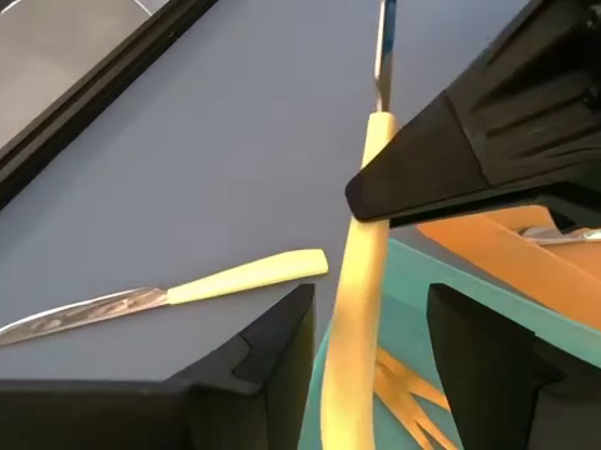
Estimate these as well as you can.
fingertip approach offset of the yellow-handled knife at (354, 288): 0.008 m
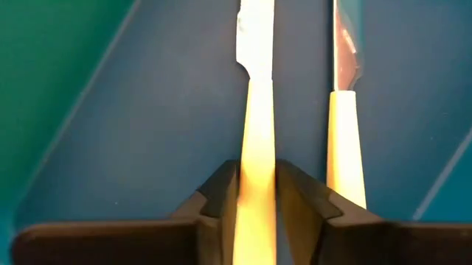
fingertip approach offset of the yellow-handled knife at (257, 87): 0.008 m
